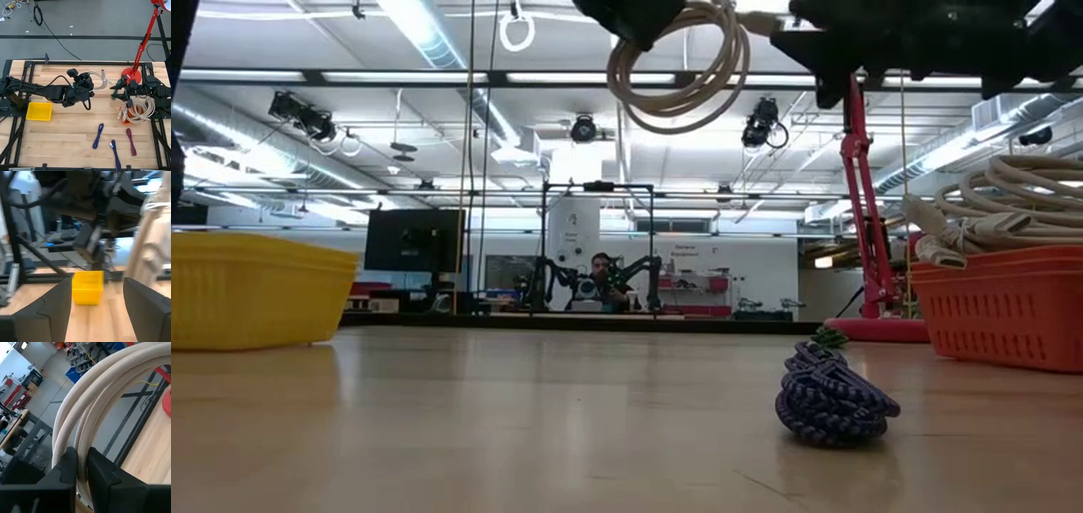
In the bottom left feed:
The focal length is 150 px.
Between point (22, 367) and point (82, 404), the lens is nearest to point (82, 404).
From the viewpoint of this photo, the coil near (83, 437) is 0.09 metres away.
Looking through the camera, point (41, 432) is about 3.02 metres away.
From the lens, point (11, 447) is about 2.98 metres away.
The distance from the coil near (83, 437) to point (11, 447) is 3.28 metres.
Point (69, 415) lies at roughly 0.09 metres from the camera.
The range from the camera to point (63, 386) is 4.77 metres.
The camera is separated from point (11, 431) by 2.31 metres.
